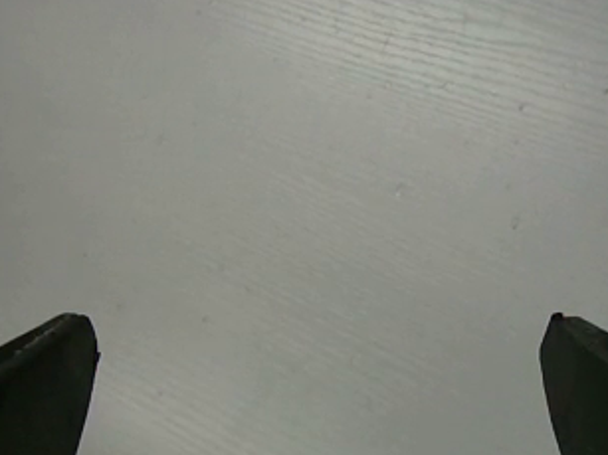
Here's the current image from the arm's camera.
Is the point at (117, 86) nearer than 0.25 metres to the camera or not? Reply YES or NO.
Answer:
NO
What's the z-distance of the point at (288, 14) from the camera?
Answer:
0.381 metres
